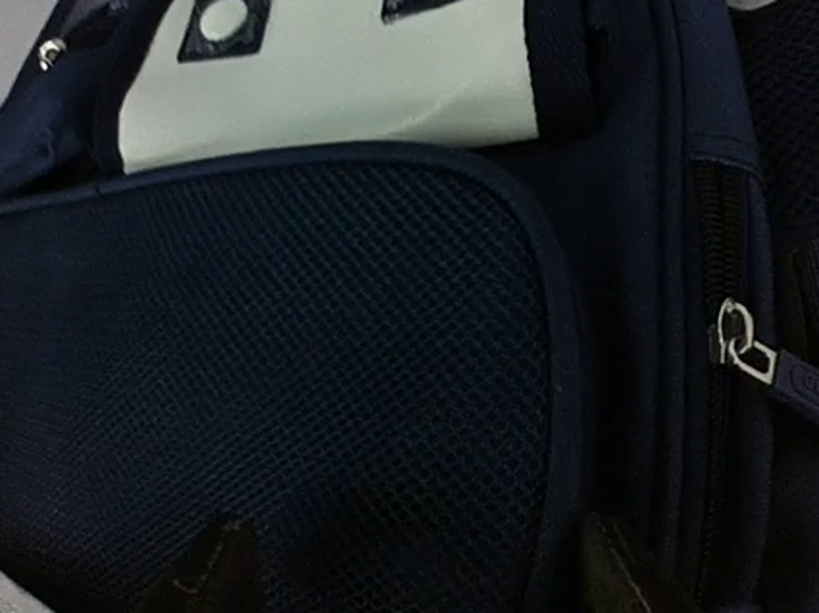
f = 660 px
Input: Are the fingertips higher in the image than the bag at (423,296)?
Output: No
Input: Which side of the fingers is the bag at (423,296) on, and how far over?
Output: Left 0.1 inches
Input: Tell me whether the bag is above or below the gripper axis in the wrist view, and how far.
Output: Up 1.1 inches
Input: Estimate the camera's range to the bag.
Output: 4.2 inches
